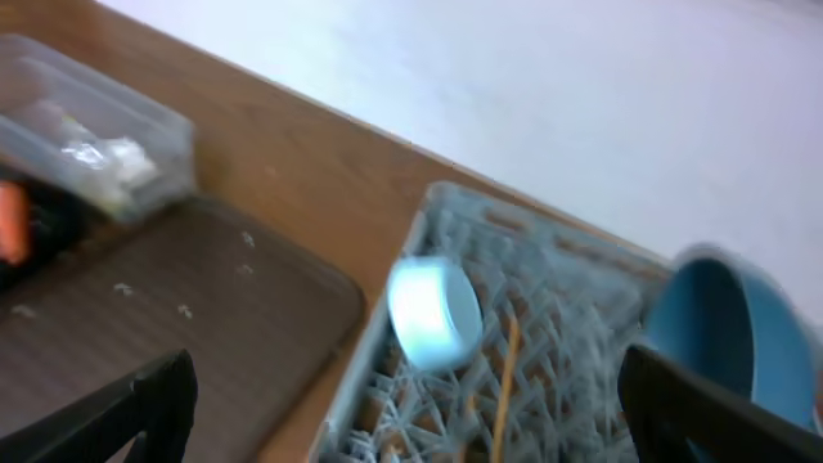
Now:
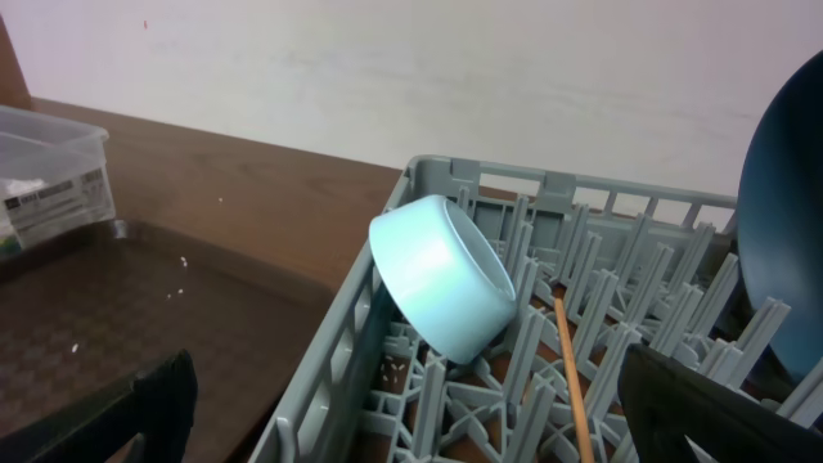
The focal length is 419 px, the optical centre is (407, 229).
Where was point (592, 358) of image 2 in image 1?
[525, 371]
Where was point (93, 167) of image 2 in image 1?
[180, 152]
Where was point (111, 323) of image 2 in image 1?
[204, 291]
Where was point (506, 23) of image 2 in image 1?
[540, 57]
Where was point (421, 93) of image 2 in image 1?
[453, 95]
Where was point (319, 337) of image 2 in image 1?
[352, 368]
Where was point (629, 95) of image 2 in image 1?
[630, 145]
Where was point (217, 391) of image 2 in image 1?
[278, 356]
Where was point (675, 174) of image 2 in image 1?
[650, 213]
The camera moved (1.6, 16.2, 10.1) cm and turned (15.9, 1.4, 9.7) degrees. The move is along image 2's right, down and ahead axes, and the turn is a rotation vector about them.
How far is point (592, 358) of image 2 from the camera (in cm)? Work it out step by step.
Same point in image 1: (525, 371)
Lens distortion: small
Without the rotation = (525, 371) rotated by (-15.9, -1.4, -9.7) degrees = (566, 490)
Parallax in y = 490 - 358 = 132 px
Pixels from centre = 490 - 229 = 261 px
Depth = (focal length * move down - pixels from centre * move ahead) / parallax = (419 * 16.2 - 261 * 10.1) / 132 = (6787.8 - 2636.1) / 132 = 4151.7 / 132 = 31.5 cm
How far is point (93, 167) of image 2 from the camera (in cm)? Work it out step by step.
Same point in image 1: (180, 152)
Lens distortion: small
Without the rotation = (180, 152) rotated by (-15.9, -1.4, -9.7) degrees = (166, 309)
Parallax in y = 309 - 167 = 142 px
Pixels from centre = 309 - 229 = 80 px
Depth = (focal length * move down - pixels from centre * move ahead) / parallax = (419 * 16.2 - 80 * 10.1) / 142 = (6787.8 - 808) / 142 = 5979.8 / 142 = 42.1 cm
